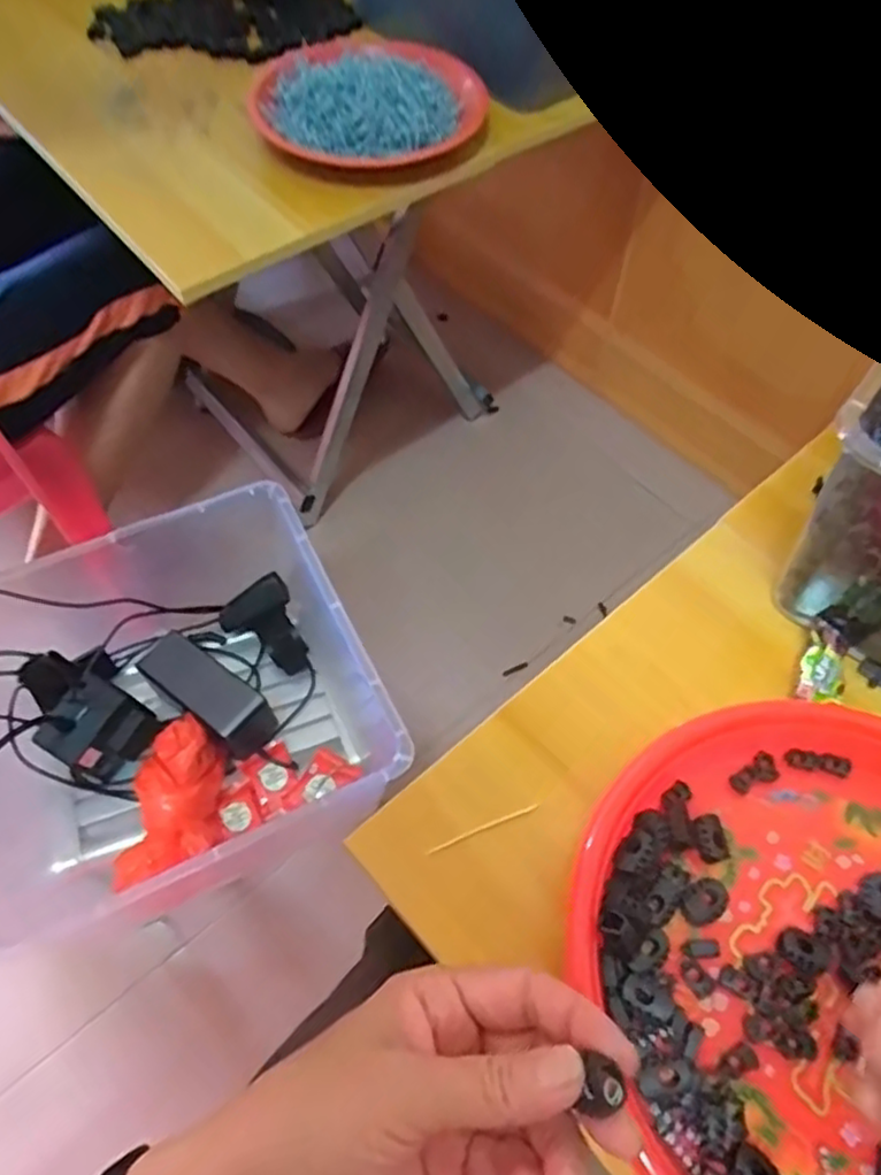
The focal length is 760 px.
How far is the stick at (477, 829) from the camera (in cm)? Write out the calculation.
Edges: (427, 852), (539, 805)
Actual size ≈ 6.0 cm
Size in pixels = √((539 - 427)² + (852 - 805)²) = 121 px
Depth = focal length × actual size / size in pixels = 760 × 6.0 / 121 = 37.7 cm
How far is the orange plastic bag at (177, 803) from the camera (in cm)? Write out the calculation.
Edges: (185, 715), (143, 882)
Actual size ≈ 14.0 cm
Size in pixels = √((185 - 143)² + (882 - 715)²) = 172 px
Depth = focal length × actual size / size in pixels = 760 × 14.0 / 172 = 61.9 cm
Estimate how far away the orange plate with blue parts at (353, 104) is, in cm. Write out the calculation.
Edges: (248, 104), (489, 104)
Actual size ≈ 20.5 cm
Size in pixels = 489 - 248 = 241 px
Depth = focal length × actual size / size in pixels = 760 × 20.5 / 241 = 64.6 cm
